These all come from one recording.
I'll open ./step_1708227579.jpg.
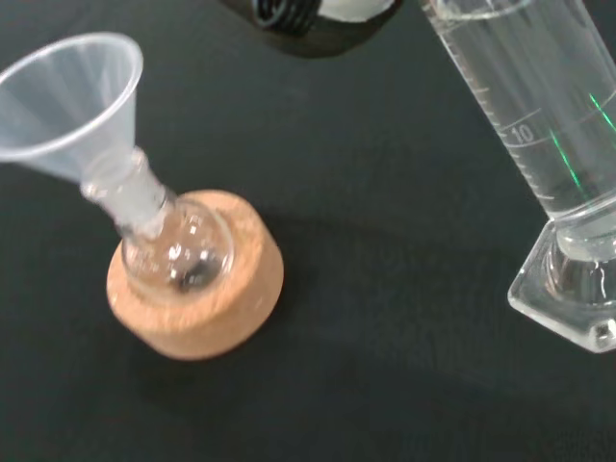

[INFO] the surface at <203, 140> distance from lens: 14.5 inches.
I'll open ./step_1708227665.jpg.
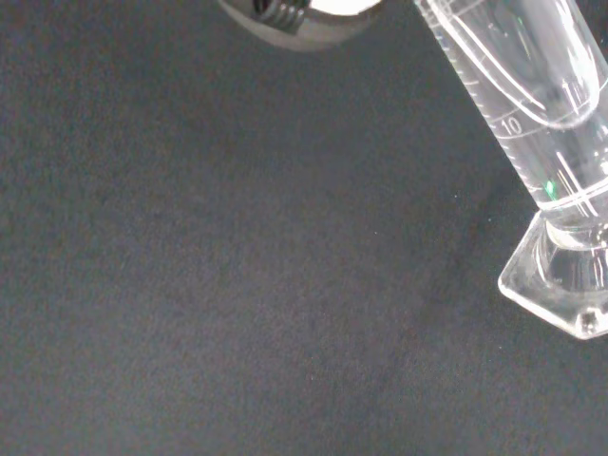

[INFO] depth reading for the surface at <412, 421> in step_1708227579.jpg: 9.3 inches.
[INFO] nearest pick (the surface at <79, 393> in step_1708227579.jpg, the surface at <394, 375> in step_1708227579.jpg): The surface at <394, 375> in step_1708227579.jpg.
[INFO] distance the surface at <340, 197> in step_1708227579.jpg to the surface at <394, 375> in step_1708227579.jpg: 4.0 inches.
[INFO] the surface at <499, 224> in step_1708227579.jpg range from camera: 10.7 inches.
